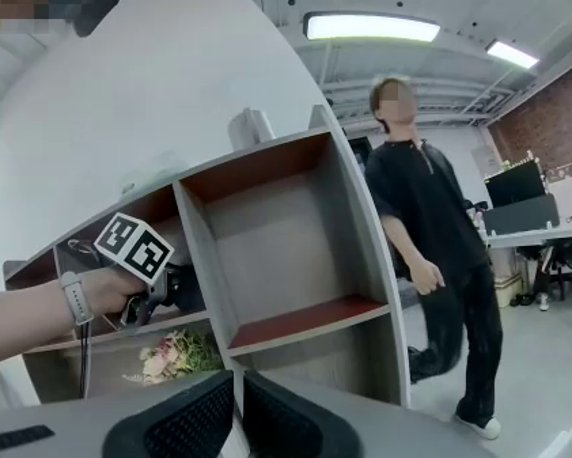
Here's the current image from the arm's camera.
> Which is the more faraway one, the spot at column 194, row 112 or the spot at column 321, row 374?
The spot at column 194, row 112
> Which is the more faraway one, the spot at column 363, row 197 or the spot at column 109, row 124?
The spot at column 109, row 124
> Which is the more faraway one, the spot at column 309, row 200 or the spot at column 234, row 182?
The spot at column 309, row 200
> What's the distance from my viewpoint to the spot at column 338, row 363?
Approximately 14.8 in
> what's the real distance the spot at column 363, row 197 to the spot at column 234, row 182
Approximately 8.7 in
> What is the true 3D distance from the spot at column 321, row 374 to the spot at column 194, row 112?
Approximately 26.4 in
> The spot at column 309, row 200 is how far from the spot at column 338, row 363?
Approximately 13.6 in
